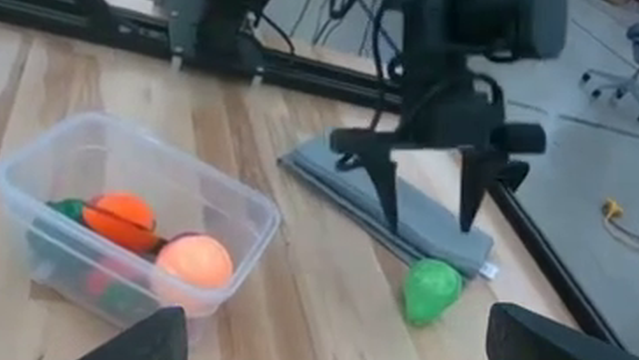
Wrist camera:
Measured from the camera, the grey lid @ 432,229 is 62.0 centimetres away.
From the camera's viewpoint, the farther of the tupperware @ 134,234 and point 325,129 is point 325,129.
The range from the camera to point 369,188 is 62.3 centimetres.
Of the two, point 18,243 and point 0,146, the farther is point 0,146.
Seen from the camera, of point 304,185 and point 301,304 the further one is point 304,185.
